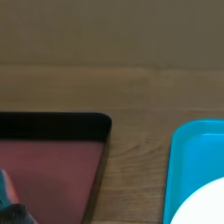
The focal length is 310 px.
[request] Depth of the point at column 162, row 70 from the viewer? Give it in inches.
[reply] 23.7 in
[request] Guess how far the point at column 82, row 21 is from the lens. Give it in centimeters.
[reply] 61.7 cm
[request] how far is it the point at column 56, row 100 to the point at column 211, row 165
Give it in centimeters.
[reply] 27.9 cm
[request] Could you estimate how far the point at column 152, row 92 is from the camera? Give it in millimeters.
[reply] 528 mm
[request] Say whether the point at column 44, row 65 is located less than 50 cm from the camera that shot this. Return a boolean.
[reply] false
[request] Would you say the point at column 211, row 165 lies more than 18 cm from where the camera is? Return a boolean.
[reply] true
